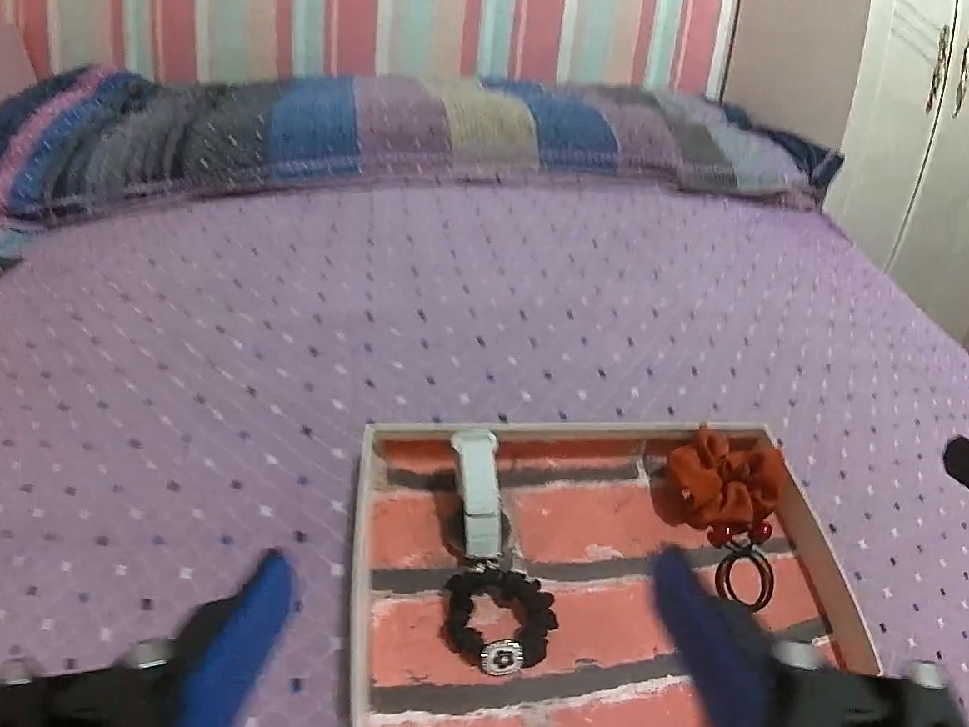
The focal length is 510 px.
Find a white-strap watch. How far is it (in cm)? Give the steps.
Pixel: (479, 500)
Edges: (474, 428), (479, 561)
Span in the image = √((479 - 474)² + (561 - 428)²) = 133 px
True span ≈ 8.8 cm
Distance from the camera = focal length × true span / span in the image = 510 × 8.8 / 133 = 33.7 cm
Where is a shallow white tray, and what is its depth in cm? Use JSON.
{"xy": [358, 586], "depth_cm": 27.0}
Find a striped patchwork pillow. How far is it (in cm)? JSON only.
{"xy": [352, 132], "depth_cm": 79.8}
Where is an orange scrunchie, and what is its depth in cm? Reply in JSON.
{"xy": [719, 482], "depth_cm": 33.6}
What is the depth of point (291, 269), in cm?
59.2
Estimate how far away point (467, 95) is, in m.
0.897
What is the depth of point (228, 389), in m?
0.427
